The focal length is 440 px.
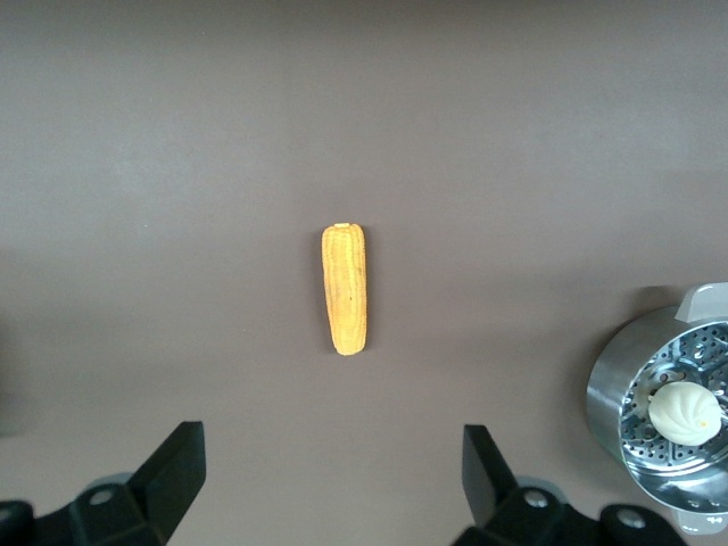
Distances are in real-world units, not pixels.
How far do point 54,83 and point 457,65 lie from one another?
18.44 inches

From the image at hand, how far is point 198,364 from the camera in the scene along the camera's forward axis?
56.2 centimetres

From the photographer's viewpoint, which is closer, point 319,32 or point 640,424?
point 319,32

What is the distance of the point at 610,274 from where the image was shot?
550 mm

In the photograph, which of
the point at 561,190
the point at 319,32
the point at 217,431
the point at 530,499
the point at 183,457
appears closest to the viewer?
the point at 530,499

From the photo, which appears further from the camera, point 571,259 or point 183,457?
point 571,259

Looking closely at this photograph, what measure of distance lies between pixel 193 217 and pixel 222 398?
0.234m

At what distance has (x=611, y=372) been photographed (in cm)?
52.6

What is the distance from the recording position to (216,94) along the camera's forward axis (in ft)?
1.671

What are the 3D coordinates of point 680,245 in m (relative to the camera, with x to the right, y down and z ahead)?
(0.393, -0.037, 0.546)

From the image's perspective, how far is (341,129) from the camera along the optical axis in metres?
0.518

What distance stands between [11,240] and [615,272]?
0.748 meters

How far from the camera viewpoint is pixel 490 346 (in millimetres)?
563

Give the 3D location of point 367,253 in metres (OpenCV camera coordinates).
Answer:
(0.001, -0.027, 0.542)

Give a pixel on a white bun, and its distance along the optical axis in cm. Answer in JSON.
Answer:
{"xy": [683, 413], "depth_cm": 53.2}

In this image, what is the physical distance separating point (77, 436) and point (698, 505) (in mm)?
795

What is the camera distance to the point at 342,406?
22.57 inches

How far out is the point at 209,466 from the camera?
0.585 m
